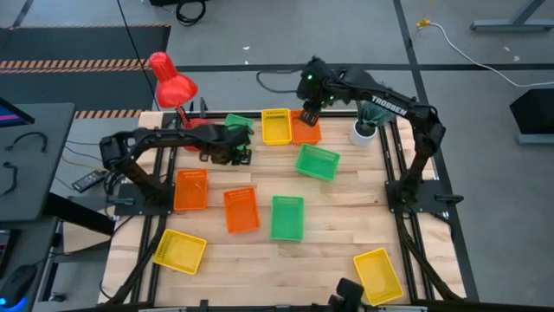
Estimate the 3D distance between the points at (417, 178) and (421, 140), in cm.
21.7
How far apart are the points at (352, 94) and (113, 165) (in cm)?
62.3
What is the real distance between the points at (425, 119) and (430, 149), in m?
0.088
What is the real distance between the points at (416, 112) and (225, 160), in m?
0.595
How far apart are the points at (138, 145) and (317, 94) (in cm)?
49.9
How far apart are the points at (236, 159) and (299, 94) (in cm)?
32.8
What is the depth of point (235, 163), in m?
0.978
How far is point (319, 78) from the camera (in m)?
0.742
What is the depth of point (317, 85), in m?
0.761
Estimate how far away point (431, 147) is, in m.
0.691
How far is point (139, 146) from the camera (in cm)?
67.9
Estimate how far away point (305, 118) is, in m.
0.841
